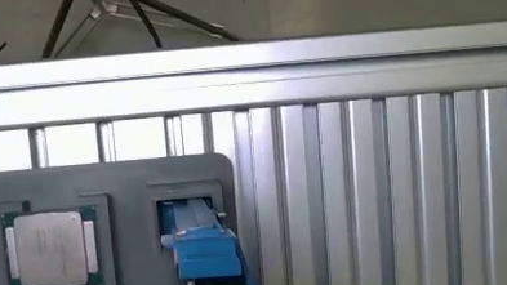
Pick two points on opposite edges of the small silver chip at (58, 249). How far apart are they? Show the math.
Actual span ≈ 4.2 cm
Opposite edges: (10, 254), (86, 247)
Span in the image = √((86 − 10)² + (254 − 247)²) = 76 px
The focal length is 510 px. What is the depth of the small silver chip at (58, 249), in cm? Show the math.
Distance = focal length × actual span / span in the image = 510 × 4.2 / 76 = 28.2 cm
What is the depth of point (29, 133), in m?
0.292
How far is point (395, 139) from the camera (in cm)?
29.4
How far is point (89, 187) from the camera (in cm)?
28.6
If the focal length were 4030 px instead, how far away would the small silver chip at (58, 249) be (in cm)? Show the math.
Distance = focal length × actual span / span in the image = 4030 × 4.2 / 76 = 222.7 cm
